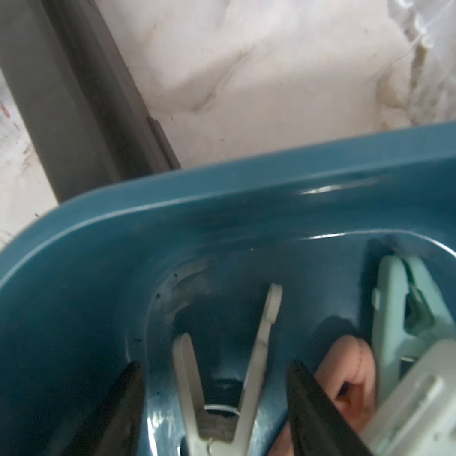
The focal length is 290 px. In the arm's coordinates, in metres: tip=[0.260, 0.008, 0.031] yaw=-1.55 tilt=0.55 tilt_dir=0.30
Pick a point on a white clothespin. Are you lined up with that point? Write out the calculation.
White clothespin: at (250, 390)
Going straight down, the gripper lands at: (223, 358)
Gap right in the picture: about 0.011 m
Gap up in the picture: about -0.006 m
Picture right, in the arm's axes = (cos(yaw), sin(yaw)) = (cos(-1.55), sin(-1.55)) = (0.021, -1.000)
Picture up, in the arm's axes = (-sin(yaw), cos(yaw)) = (1.000, 0.021)
Move = gap right * picture right + gap up * picture up = 0.011 * (0.021, -1.000) + (-0.006) * (1.000, 0.021) = (-0.006, -0.011) m
New position = tip + move = (0.260, 0.008) + (-0.006, -0.011) = (0.254, -0.003) m
Distance to move = sqrt((-0.006)^2 + (-0.011)^2) = 0.013 m
Lined up (within 0.02 m)? 0.013 < 0.02, so yes
